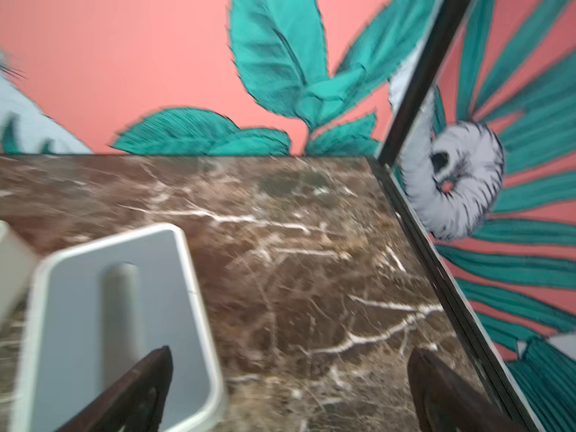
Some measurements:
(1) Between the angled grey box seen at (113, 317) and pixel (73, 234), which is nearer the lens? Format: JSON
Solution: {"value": "angled grey box seen at (113, 317)"}
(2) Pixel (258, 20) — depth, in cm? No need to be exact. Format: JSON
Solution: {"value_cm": 35}
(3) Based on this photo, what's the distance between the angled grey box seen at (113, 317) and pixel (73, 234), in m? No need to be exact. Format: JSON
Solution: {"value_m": 0.18}
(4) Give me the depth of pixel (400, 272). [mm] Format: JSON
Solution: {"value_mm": 326}
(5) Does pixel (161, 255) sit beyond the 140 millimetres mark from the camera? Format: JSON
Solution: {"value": true}
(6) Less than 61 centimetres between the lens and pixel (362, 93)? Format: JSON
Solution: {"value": true}
